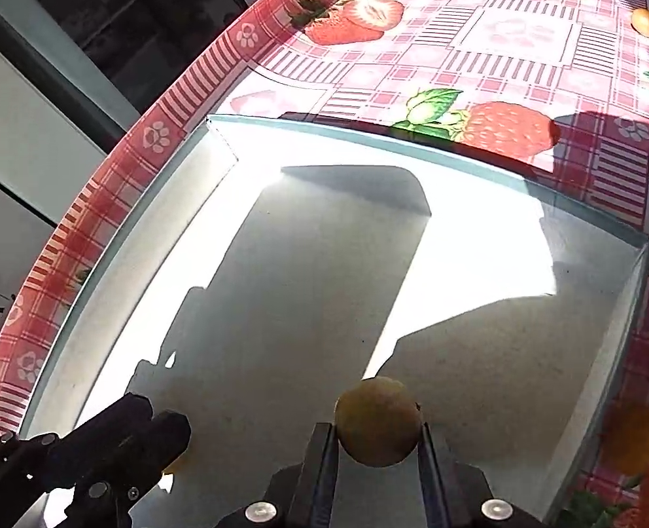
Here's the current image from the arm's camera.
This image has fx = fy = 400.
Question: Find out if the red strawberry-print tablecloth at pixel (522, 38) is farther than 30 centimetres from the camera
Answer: no

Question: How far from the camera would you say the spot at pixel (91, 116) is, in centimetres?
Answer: roughly 107 centimetres

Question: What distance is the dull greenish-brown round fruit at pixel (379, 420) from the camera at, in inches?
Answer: roughly 4 inches

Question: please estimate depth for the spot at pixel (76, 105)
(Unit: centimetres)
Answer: roughly 102 centimetres

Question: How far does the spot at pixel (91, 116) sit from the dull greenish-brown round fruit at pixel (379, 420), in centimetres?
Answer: roughly 135 centimetres

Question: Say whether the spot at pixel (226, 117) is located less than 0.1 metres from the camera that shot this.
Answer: no

